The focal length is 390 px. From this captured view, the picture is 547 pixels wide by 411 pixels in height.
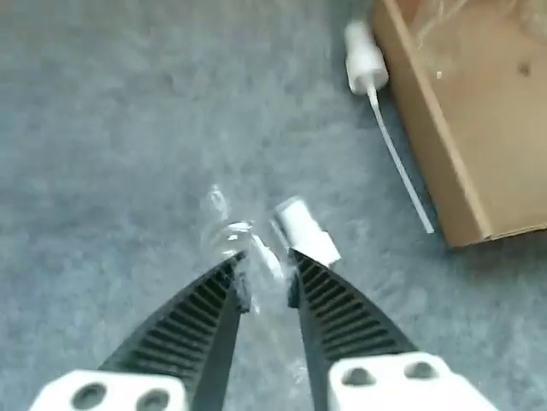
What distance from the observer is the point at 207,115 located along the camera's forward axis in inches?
9.60

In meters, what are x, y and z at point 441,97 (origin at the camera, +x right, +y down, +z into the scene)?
(0.101, -0.065, 0.233)

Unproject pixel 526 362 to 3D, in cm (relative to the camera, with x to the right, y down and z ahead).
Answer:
(13.3, 8.2, 20.2)

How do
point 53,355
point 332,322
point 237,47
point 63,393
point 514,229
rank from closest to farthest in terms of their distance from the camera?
point 63,393, point 332,322, point 514,229, point 53,355, point 237,47

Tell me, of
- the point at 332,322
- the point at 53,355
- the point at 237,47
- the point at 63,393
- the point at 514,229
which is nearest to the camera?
the point at 63,393

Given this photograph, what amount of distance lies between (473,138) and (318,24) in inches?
4.75

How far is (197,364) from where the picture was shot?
3.26 inches

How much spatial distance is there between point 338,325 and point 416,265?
138mm

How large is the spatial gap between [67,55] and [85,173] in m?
0.086

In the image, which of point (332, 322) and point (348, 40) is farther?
point (348, 40)

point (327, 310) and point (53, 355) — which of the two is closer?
point (327, 310)

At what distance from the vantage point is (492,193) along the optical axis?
8.58 inches

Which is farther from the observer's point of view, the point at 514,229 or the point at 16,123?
the point at 16,123

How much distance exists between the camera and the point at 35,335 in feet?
0.734

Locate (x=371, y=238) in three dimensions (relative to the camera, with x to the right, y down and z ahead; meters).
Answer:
(0.056, 0.019, 0.220)

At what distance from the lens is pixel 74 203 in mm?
238

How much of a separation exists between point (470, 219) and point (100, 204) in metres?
0.206

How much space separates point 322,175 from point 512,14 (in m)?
0.159

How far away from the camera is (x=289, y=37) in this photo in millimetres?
252

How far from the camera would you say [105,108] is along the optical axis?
250 mm

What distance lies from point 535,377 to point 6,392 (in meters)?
0.290

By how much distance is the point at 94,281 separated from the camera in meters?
0.227

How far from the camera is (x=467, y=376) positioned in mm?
203
